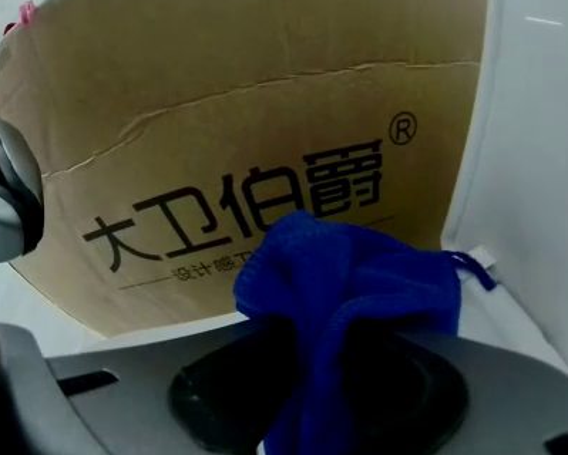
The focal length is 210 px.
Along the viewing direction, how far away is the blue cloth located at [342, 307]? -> It's 3.5 inches away.
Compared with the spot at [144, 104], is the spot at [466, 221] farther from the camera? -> No
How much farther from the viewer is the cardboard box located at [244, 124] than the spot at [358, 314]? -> 3.2 inches behind.
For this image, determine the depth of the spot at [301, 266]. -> The camera is 4.0 inches from the spot at [301, 266].
